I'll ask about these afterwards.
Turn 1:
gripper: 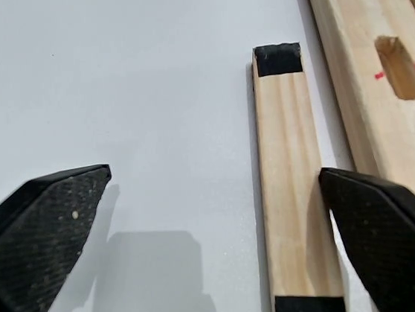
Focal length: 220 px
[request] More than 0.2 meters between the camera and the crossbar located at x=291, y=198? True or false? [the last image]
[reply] False.
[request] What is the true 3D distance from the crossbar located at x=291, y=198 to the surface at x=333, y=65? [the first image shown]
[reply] approx 0.084 meters
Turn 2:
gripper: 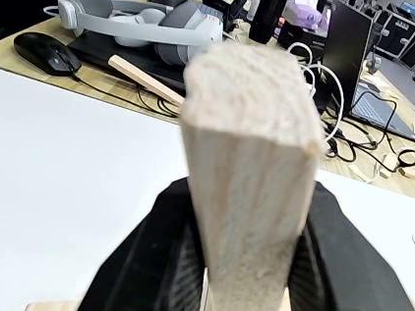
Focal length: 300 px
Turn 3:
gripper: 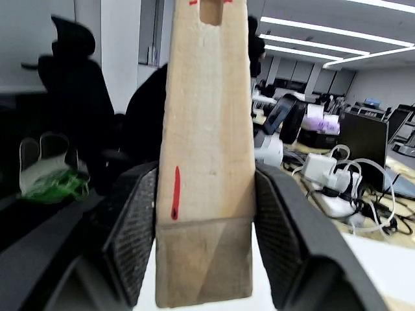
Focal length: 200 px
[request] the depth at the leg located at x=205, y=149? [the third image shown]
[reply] It's 0.080 meters away.
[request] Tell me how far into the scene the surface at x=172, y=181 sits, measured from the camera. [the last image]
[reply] Depth: 0.076 meters.
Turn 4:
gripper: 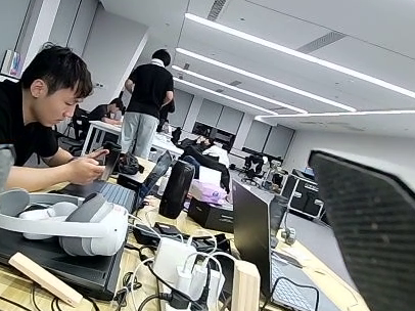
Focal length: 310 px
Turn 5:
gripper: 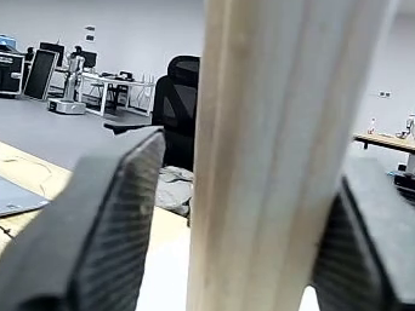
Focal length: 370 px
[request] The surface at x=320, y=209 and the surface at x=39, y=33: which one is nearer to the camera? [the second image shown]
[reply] The surface at x=320, y=209, it seems.
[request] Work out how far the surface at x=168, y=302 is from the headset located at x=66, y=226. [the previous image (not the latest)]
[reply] Somewhere around 0.228 meters.
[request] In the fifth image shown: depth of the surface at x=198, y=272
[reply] 0.082 meters or so.
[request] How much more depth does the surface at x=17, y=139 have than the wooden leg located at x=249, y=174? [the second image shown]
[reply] 0.302 meters, approximately.
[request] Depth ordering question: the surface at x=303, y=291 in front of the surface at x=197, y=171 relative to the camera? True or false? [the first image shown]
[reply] True.
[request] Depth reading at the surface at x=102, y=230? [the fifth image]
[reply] The camera is 0.063 meters from the surface at x=102, y=230.
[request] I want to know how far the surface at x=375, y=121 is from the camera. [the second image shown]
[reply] Depth: 0.770 meters.
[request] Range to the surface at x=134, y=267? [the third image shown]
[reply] Looks like 0.061 meters.
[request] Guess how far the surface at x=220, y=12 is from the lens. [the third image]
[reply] The depth is 0.095 meters.
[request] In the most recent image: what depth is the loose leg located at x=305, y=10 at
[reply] That's 0.049 meters.
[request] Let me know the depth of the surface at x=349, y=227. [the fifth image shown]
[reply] Around 0.062 meters.
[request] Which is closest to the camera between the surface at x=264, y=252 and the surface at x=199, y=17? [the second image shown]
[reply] The nearer one is the surface at x=264, y=252.
